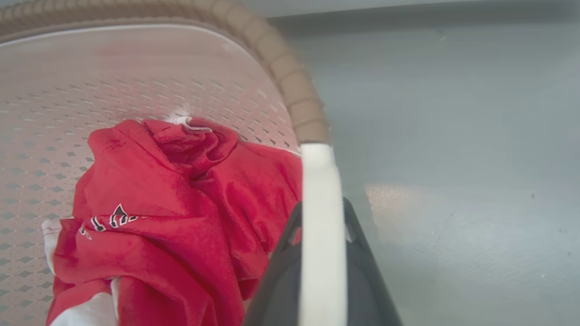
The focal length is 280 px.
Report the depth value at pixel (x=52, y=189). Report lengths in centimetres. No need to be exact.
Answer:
roughly 19 centimetres
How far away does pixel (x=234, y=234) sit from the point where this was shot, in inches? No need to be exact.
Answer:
roughly 6 inches
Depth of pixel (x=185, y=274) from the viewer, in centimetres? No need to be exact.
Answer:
roughly 14 centimetres
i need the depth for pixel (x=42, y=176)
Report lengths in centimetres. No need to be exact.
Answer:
roughly 19 centimetres
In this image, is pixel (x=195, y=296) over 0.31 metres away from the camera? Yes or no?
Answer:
no
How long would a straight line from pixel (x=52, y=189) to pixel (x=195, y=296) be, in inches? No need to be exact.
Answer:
roughly 5 inches
